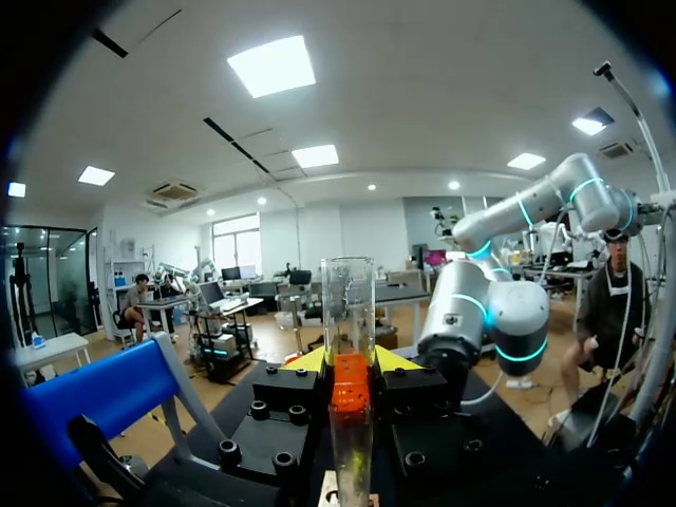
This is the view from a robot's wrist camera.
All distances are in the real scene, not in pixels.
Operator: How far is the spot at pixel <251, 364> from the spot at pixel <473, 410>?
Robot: 2.39 m.
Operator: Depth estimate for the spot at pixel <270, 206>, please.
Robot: 4.94 m.
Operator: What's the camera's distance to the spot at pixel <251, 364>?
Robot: 2.16 m.
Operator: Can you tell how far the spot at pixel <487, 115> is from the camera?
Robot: 1.82 m.
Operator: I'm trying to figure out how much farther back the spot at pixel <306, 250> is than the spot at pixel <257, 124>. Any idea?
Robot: 3.28 m.
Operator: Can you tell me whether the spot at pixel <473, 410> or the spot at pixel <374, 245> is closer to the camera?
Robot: The spot at pixel <473, 410>.
